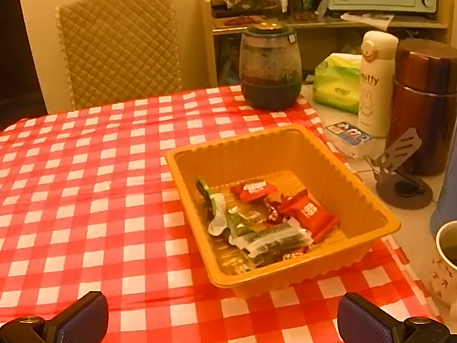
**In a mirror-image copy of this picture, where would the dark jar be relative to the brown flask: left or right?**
right

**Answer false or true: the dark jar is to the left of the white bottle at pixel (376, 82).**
true

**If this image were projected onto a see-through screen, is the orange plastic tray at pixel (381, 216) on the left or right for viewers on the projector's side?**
right

